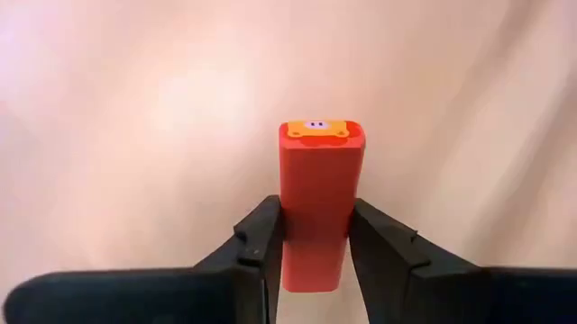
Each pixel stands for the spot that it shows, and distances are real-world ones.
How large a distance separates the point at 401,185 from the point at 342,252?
0.06 meters

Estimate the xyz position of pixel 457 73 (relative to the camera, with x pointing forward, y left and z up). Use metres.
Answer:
(0.149, -0.086, 0.047)

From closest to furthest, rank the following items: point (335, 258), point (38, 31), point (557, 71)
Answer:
point (335, 258)
point (38, 31)
point (557, 71)

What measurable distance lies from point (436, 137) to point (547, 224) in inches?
3.21

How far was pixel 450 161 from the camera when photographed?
5.97 inches

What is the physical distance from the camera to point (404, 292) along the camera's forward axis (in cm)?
6.1

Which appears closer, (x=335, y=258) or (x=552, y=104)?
(x=335, y=258)

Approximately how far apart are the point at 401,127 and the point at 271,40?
0.255 ft

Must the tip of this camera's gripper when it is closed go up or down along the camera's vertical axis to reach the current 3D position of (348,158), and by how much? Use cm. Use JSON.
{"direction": "up", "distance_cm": 2.1}

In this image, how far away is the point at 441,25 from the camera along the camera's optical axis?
147 millimetres

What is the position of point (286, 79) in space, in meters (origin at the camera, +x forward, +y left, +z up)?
(0.142, 0.002, 0.041)

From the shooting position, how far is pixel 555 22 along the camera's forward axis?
0.15 meters

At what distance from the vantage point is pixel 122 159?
0.14 meters

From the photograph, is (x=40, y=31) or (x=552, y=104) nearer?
(x=40, y=31)

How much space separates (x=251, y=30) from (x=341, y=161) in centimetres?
9.1

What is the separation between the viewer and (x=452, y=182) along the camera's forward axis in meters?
0.15

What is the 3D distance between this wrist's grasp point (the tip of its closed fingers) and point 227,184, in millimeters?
53

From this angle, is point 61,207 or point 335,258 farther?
point 61,207

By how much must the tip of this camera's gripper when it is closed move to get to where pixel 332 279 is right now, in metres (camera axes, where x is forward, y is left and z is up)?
(0.002, -0.006, -0.025)

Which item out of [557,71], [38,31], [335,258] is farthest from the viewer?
[557,71]

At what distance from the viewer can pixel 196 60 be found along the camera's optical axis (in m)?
0.14

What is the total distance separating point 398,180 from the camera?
0.15 metres

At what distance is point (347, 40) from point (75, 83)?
13.0 centimetres

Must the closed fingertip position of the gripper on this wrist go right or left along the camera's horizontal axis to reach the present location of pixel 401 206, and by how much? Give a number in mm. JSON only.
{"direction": "right", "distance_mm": 47}

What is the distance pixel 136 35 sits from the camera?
0.442 feet

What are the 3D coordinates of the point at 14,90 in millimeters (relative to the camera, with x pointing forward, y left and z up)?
(131, 125, 34)

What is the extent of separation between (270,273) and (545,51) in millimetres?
184
